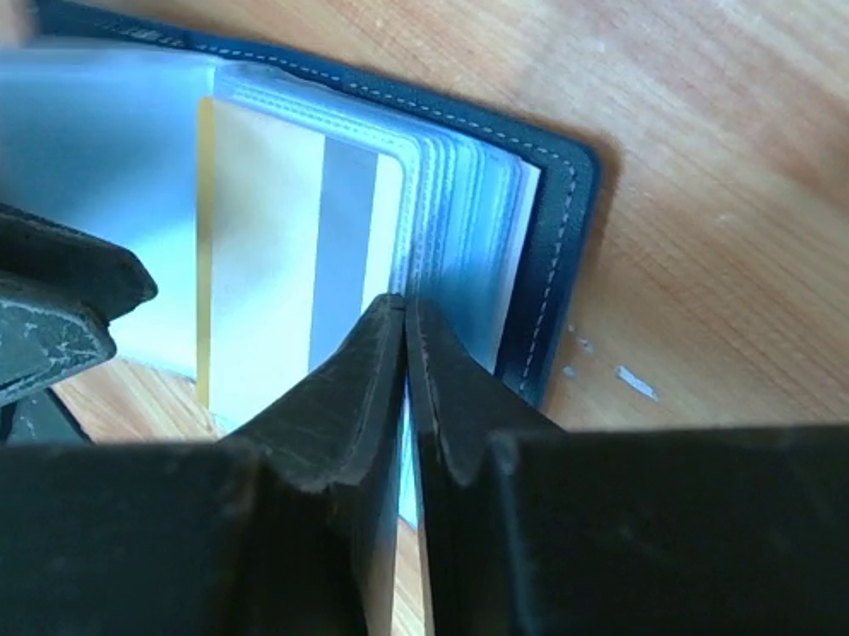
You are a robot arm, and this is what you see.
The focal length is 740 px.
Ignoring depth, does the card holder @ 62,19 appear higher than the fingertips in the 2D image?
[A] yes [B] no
[A]
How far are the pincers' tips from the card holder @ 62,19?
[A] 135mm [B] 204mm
[A]
